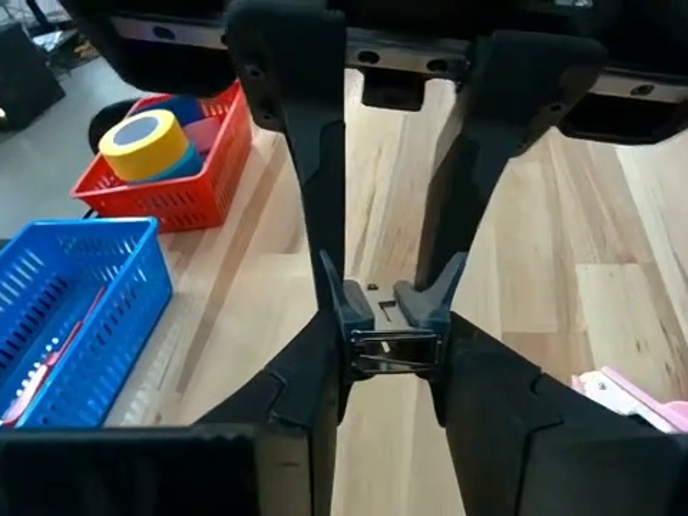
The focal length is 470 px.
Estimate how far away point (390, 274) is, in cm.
30.3
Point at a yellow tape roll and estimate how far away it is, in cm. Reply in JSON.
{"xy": [146, 144], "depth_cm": 33.8}
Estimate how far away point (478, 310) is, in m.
0.270
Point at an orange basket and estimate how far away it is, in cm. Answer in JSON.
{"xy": [188, 201], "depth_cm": 35.0}
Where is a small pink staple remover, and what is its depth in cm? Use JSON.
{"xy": [675, 416], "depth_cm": 18.8}
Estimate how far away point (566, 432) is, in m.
0.057
